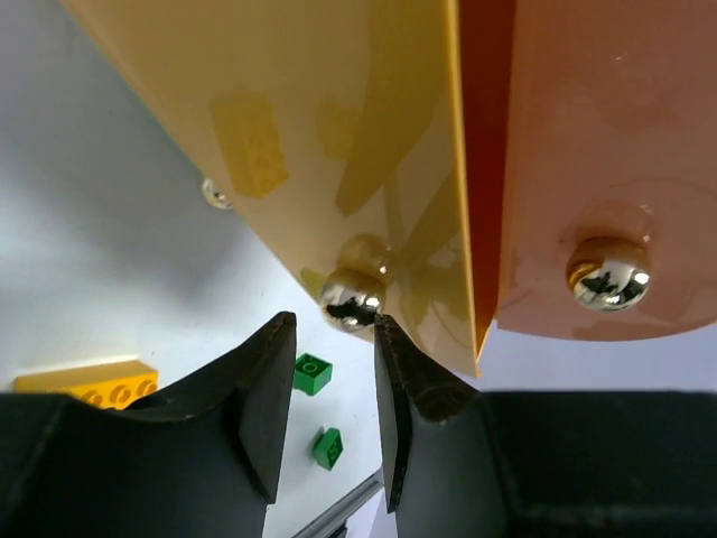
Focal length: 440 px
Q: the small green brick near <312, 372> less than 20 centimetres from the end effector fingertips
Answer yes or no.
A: No.
